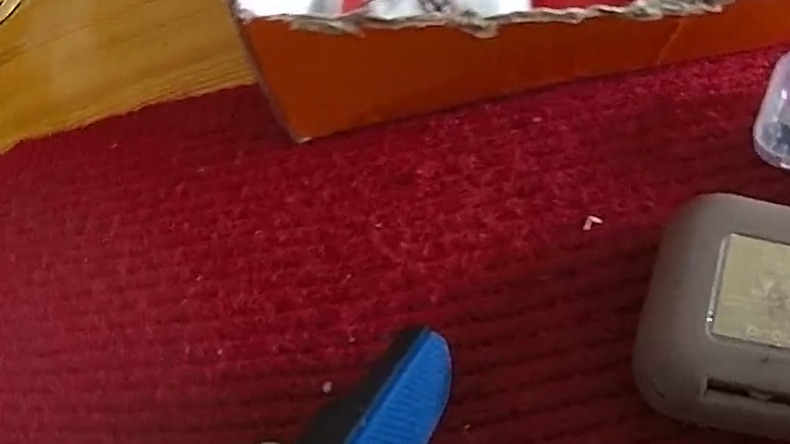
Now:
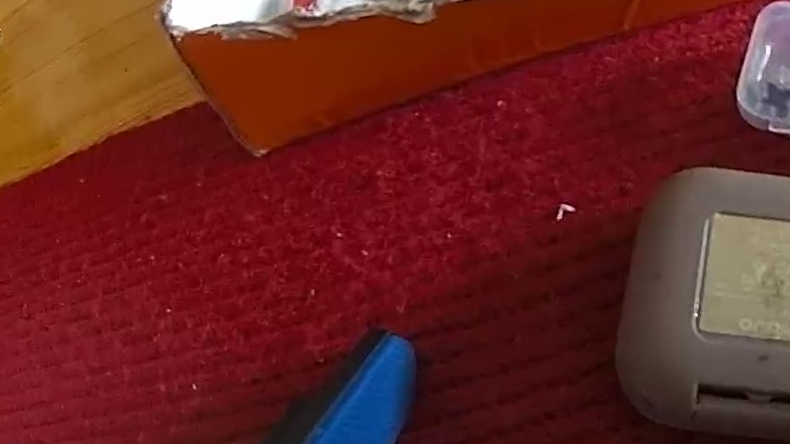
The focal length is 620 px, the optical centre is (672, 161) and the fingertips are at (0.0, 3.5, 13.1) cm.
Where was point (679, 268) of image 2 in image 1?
[696, 278]
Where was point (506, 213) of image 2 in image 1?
[536, 219]
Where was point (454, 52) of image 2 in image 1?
[500, 68]
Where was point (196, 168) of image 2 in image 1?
[236, 146]
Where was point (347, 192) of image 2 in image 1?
[387, 186]
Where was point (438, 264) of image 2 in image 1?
[470, 260]
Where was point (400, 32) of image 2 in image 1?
[460, 44]
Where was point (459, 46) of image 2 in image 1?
[505, 63]
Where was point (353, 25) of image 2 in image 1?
[419, 32]
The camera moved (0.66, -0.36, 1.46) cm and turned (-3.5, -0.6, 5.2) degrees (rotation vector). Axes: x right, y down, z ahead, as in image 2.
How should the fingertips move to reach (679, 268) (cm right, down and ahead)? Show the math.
In image 1: (696, 278)
Lens distortion: small
Corrected for the turn = (696, 278) rotated by (3.5, 0.6, -5.2) degrees = (711, 236)
Disparity in x = 711 - 679 = 32 px
Pixels from centre = 711 - 672 = 39 px
Depth = (focal length * move right - pixels from centre * move ahead) / disparity = (620 * 0.66 - 39 * 1.46) / 32 = (409.2 - 56.94) / 32 = 352.26 / 32 = 11.0 cm
Right of the camera = (x - centre x) * depth / focal length = (679 - 672) * 11.0 / 620 = 0.1 cm
Down from the camera = (y - centre y) * depth / focal length = (268 - 161) * 11.0 / 620 = 1.9 cm
From the fingertips = (right, down, depth) - fingertips = (0.1, 1.9, 11.0) - (0.0, 3.5, 13.1) = (0.1, -1.6, -2.1) cm
Is that point where the fingertips would close? no
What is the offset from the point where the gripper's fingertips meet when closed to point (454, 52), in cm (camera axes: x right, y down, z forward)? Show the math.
In image 1: (500, 68)
Lens distortion: too large to triangulate
Depth by eye ≈ 13.5 cm
Right of the camera ≈ -5.0 cm
Down from the camera ≈ -2.5 cm
From the fingertips = (right, down, depth) - fingertips = (-5.0, -2.5, 13.5) - (0.0, 3.5, 13.1) = (-5.0, -6.0, 0.4) cm
Is that point where the fingertips would close? no
